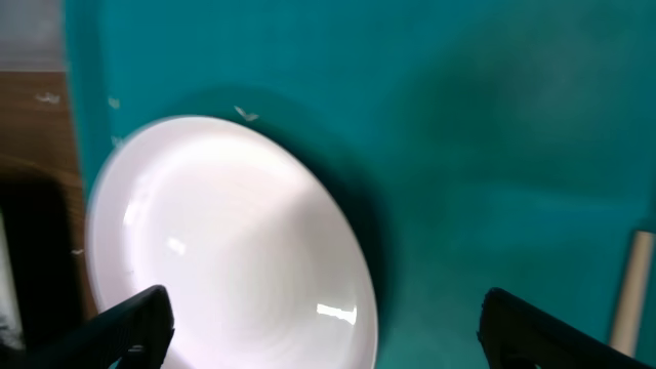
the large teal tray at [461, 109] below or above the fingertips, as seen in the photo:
Above
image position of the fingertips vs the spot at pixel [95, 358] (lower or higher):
Higher
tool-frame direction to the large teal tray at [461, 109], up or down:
Up
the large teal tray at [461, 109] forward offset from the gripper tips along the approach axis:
2.4 inches
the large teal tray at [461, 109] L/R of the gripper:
Right
